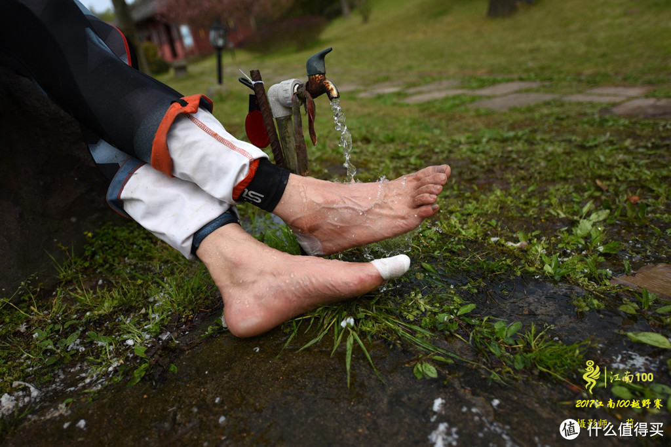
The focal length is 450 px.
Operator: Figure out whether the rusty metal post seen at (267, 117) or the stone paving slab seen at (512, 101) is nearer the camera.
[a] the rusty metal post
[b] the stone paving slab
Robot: [a]
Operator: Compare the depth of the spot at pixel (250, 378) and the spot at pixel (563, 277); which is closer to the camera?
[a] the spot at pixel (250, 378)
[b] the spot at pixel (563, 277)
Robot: [a]
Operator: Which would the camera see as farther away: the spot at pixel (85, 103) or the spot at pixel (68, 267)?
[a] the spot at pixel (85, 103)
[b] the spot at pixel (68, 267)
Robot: [b]
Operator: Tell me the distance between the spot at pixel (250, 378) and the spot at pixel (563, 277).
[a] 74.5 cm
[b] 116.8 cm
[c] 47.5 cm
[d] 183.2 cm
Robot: [c]
